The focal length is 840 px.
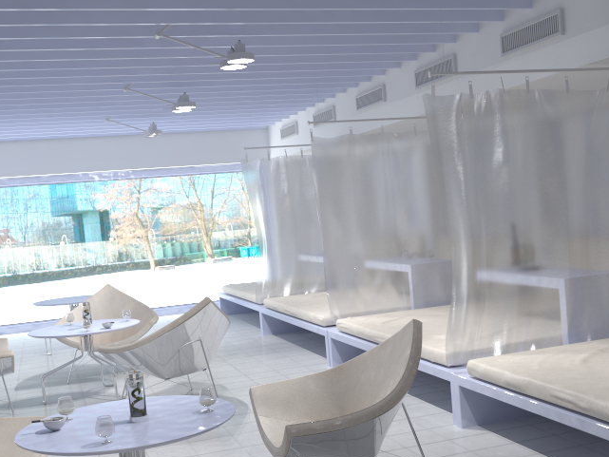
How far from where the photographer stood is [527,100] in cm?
484

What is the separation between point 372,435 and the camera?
335 cm

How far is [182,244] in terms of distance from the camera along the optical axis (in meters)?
13.3

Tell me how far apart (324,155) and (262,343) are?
2392 millimetres

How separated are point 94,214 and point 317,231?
198 inches

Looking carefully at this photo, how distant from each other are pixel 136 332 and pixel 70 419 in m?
4.18

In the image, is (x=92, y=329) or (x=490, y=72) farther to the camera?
(x=92, y=329)

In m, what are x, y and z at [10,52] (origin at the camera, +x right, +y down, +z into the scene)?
(-1.99, -1.19, 5.84)

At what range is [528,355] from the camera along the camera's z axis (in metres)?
4.48

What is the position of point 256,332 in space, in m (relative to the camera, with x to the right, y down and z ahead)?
(-0.52, 1.13, 9.17)

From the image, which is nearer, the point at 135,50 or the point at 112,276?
the point at 135,50

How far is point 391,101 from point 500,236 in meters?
3.18

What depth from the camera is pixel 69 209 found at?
12750 millimetres

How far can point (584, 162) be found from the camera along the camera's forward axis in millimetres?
4984

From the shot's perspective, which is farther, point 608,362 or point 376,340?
point 376,340

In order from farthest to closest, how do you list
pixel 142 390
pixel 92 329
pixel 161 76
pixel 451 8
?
pixel 161 76 → pixel 92 329 → pixel 451 8 → pixel 142 390

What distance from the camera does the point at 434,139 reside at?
4.67 meters

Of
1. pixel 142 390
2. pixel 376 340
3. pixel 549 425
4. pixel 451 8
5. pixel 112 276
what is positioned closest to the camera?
pixel 142 390

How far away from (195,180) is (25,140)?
3070mm

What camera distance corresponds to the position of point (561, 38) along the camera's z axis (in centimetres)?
518

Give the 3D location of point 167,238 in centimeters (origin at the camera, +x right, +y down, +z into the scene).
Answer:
(-212, 15, 1318)

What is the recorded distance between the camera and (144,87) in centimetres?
749

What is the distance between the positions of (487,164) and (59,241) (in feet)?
30.4
